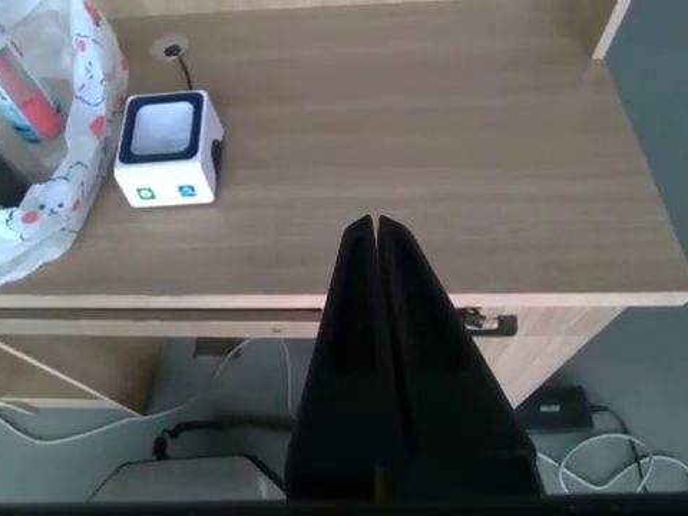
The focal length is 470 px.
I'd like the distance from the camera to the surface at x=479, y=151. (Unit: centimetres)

53.2 centimetres.

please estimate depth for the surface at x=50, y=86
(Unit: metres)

0.578 metres.

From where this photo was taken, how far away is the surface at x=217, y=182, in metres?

0.526 metres.

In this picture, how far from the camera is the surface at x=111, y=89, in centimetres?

50.8 centimetres.

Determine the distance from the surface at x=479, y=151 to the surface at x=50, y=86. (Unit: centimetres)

53.4 centimetres.

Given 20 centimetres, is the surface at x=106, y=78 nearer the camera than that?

No.

